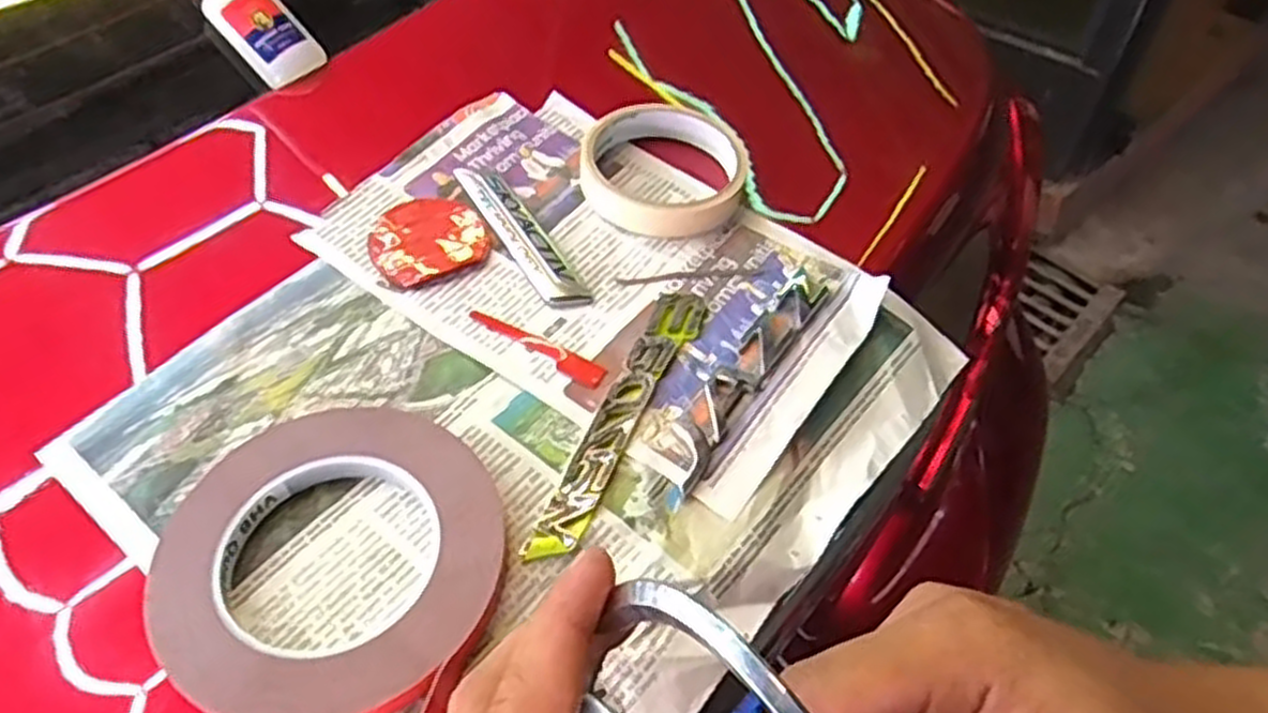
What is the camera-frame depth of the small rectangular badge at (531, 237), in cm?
43.3
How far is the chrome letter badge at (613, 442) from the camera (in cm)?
36.9
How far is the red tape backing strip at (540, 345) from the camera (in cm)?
39.5
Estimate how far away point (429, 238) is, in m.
0.425
